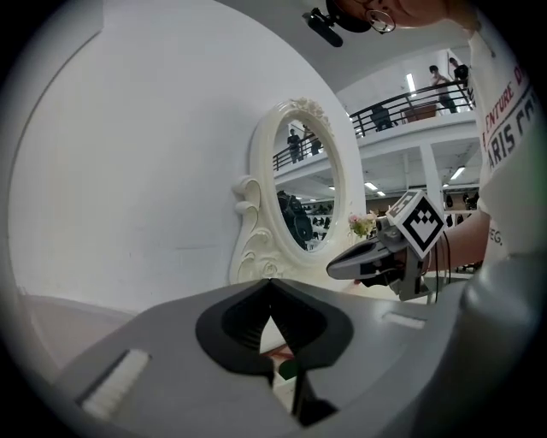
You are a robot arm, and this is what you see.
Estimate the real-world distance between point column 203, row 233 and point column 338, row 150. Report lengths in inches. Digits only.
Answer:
29.5
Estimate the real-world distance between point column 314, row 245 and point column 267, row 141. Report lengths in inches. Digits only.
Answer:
16.5
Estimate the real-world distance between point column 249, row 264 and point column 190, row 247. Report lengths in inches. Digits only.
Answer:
5.7
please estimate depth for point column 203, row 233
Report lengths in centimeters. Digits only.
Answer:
27.7
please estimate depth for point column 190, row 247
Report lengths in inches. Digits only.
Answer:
10.1
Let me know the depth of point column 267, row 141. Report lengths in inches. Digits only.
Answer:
12.9
